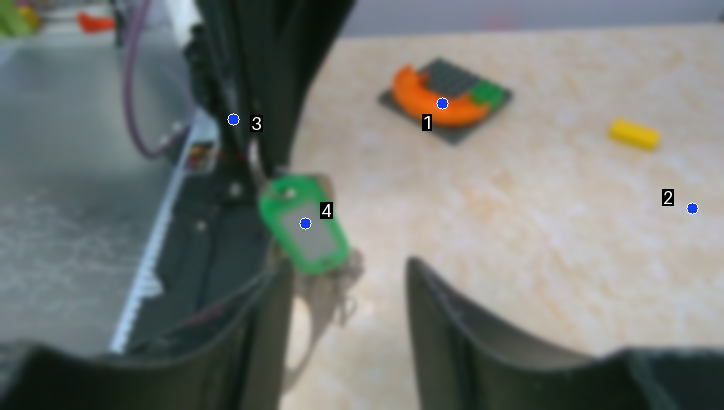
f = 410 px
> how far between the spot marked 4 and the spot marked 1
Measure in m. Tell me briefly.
About 0.400 m, straight-line.
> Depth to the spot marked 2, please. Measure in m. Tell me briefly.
Looks like 0.422 m.
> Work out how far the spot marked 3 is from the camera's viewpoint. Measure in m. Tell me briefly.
About 0.124 m from the camera.
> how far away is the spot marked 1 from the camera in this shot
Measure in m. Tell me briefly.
Estimated at 0.502 m.
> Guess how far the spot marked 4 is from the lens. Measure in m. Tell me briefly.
That's 0.143 m.
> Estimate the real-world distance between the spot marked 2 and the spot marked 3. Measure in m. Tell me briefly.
Around 0.484 m, point to point.
